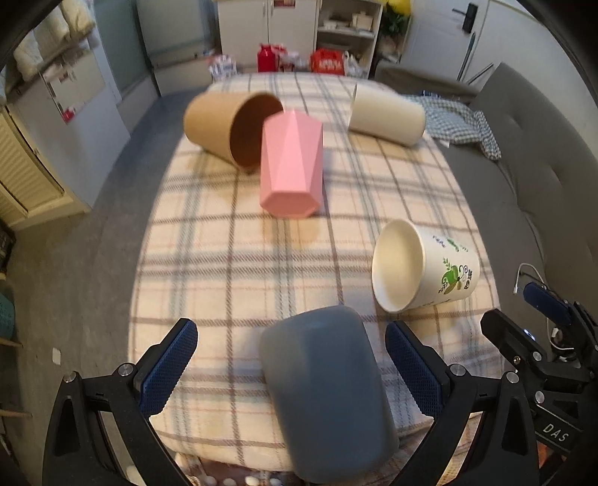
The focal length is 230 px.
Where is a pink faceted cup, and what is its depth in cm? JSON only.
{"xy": [292, 164], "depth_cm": 17.9}
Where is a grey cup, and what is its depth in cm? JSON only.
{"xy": [325, 389], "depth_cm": 9.9}
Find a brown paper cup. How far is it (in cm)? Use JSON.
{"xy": [228, 123], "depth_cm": 17.5}
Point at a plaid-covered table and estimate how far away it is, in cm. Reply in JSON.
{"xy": [224, 269], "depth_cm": 19.3}
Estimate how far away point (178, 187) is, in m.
0.232
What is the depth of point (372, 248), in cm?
20.7
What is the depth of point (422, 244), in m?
0.131
